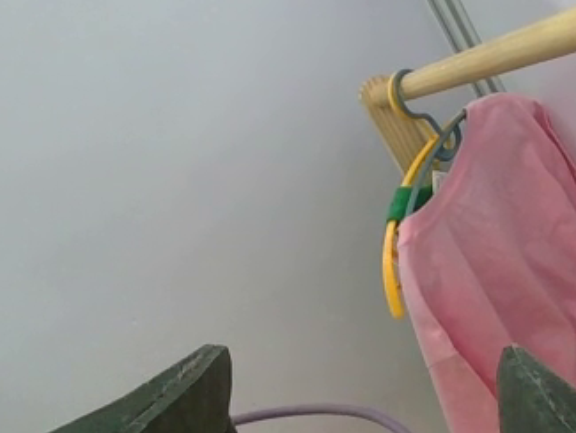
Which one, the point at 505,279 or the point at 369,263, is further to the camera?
the point at 369,263

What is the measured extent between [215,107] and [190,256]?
199 mm

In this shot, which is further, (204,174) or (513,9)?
(204,174)

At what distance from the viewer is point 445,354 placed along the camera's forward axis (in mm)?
687

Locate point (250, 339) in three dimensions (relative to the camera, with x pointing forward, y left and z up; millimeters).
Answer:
(971, 50, -173)

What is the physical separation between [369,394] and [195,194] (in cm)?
38.2

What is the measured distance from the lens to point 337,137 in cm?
96.6

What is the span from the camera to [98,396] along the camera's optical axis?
0.945 meters

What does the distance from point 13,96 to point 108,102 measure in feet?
0.357

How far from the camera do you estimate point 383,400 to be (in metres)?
1.007

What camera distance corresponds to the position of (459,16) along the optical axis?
95.2 centimetres

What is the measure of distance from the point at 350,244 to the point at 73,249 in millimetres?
363

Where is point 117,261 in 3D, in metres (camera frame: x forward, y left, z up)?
(0.935, 0.217, -0.061)

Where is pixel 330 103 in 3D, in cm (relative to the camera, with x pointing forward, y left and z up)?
(96.2, -6.1, 15.3)

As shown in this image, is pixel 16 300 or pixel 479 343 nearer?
pixel 479 343

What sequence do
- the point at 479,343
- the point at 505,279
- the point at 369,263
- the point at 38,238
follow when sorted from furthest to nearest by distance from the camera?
the point at 369,263 > the point at 38,238 > the point at 505,279 > the point at 479,343

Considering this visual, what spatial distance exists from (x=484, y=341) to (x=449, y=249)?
10.8 cm

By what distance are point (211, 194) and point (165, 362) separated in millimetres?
236

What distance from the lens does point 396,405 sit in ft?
3.315

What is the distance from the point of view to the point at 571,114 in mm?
841

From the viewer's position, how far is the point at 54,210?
91.9cm

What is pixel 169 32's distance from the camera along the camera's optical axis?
36.33 inches

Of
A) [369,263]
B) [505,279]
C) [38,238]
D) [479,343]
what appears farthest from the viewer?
[369,263]
